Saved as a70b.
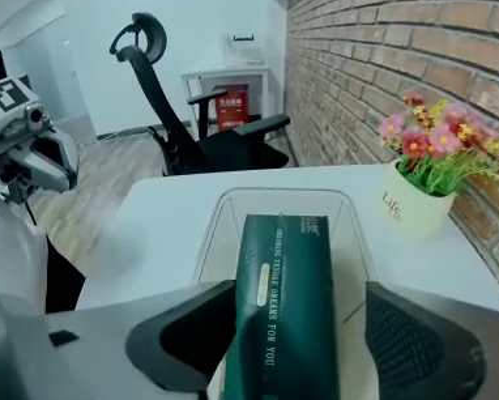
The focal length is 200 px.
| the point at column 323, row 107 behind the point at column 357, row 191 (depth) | 53 cm |
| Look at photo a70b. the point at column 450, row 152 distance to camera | 13 cm |
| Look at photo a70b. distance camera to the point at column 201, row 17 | 155 cm |
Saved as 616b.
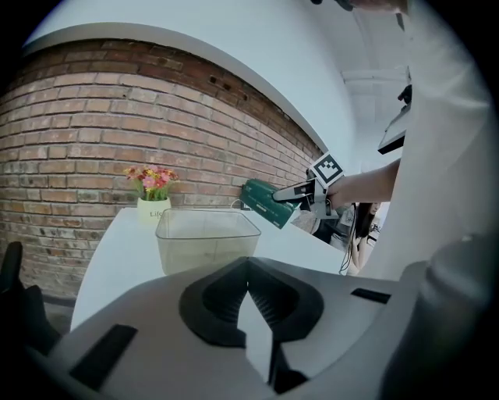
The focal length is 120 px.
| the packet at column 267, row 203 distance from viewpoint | 32 cm |
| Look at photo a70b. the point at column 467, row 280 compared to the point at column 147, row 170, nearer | the point at column 467, row 280 |
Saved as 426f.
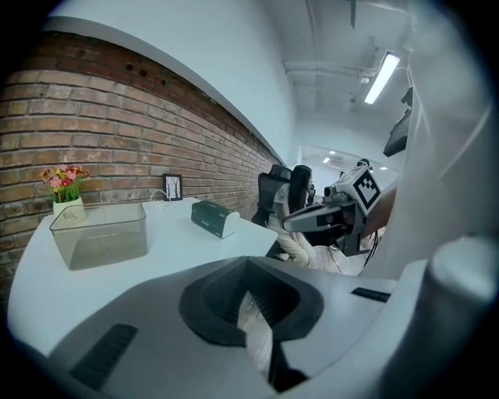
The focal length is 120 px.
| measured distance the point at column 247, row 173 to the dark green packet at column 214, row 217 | 113 cm |
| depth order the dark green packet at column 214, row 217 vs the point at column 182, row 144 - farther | the point at column 182, row 144 |
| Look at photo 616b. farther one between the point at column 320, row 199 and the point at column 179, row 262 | the point at column 320, row 199 |
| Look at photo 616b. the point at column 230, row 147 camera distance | 57 cm |
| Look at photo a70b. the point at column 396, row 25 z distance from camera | 28 cm |
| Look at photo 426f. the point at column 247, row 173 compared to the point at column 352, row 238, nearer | the point at column 352, row 238 |
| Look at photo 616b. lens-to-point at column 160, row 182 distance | 30 cm |
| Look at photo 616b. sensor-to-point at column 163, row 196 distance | 35 cm |
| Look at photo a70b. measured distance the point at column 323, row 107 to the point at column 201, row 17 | 176 cm |
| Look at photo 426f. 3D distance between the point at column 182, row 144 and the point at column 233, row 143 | 53 cm |
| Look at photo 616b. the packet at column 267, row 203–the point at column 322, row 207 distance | 14 cm |
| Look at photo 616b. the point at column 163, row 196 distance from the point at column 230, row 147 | 39 cm |
